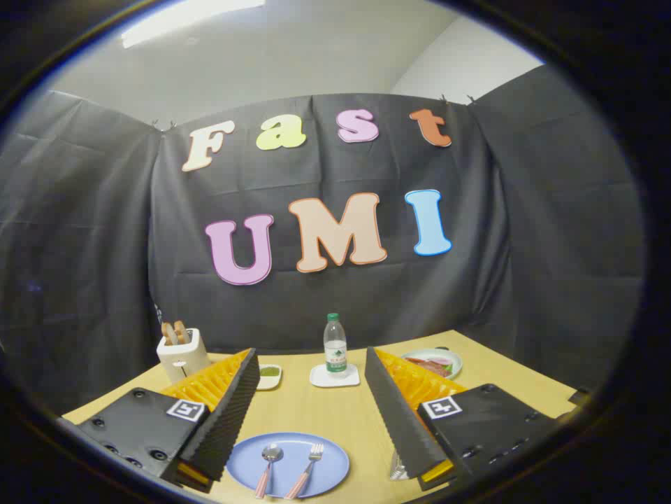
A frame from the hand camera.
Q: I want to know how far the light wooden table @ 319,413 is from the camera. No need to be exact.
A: The light wooden table @ 319,413 appears at a camera distance of 0.38 metres.
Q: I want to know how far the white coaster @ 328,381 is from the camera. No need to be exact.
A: The white coaster @ 328,381 appears at a camera distance of 0.52 metres.
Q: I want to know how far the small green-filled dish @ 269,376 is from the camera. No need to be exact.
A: The small green-filled dish @ 269,376 appears at a camera distance of 0.54 metres.
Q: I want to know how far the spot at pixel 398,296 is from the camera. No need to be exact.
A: The spot at pixel 398,296 appears at a camera distance of 0.85 metres.
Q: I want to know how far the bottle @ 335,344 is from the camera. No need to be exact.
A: The bottle @ 335,344 appears at a camera distance of 0.57 metres.
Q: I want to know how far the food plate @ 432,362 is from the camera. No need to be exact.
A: The food plate @ 432,362 appears at a camera distance of 0.51 metres.
